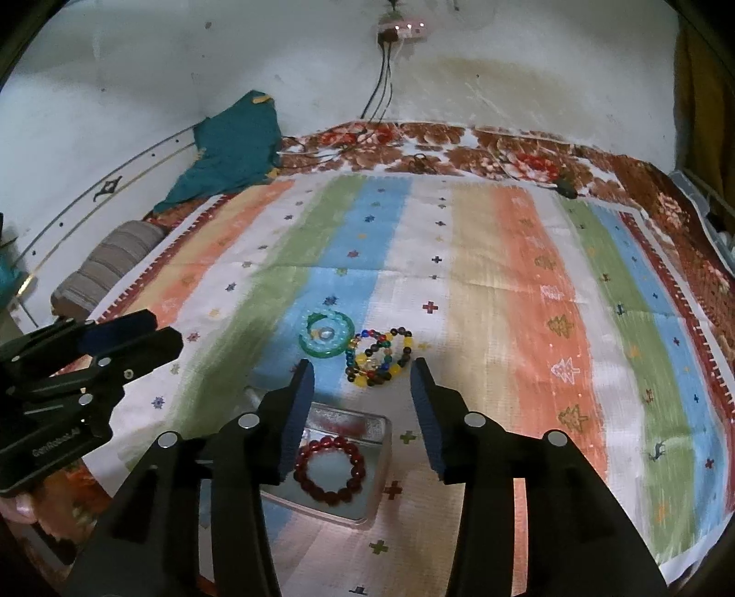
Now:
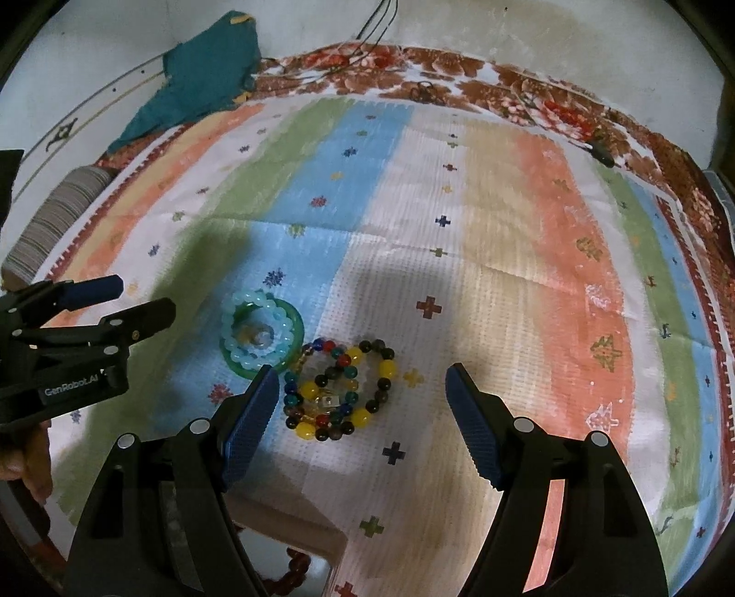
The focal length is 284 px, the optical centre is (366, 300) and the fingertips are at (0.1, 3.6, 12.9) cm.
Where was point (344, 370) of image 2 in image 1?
[382, 345]
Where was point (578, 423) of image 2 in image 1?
[544, 370]
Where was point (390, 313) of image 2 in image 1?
[407, 313]
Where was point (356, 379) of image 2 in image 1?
[390, 348]
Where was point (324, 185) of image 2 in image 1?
[355, 243]
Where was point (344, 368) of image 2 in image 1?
[382, 344]
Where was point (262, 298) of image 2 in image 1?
[324, 312]
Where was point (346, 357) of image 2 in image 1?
[383, 336]
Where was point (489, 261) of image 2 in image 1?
[468, 279]
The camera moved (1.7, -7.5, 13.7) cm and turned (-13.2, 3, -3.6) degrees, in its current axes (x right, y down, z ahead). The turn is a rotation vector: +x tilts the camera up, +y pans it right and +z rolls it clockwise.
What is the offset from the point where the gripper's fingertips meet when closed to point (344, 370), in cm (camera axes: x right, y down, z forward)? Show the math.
In image 1: (382, 345)
Lens distortion: small
Corrected for the turn = (382, 345) rotated by (13.2, -3, 3.6) degrees = (366, 280)
Shift in y = 280 - 370 = -90 px
Pixels from centre = 280 - 300 = -20 px
Depth = (focal length × move down - pixels from centre × move ahead) / shift = (284 × (-7.5) - (-20) × 13.7) / (-90) = (-2130 - (-274)) / (-90) = -1856 / (-90) = 20.6 cm
Right of the camera ≈ -1.7 cm
Down from the camera ≈ 5.3 cm
Offset = (right, down, depth) - fingertips = (-1.7, 5.3, 20.6) - (0.1, 3.6, 12.9) = (-1.8, 1.7, 7.7) cm
Is that point where the fingertips would close? no
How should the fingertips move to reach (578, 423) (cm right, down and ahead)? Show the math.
In image 1: (544, 370)
Lens distortion: too large to triangulate
Estimated depth ≈ 17.0 cm
Right of the camera ≈ 17.6 cm
Down from the camera ≈ 10.3 cm
Offset = (right, down, depth) - fingertips = (17.6, 10.3, 17.0) - (0.1, 3.6, 12.9) = (17.5, 6.7, 4.1) cm
Is that point where the fingertips would close? no
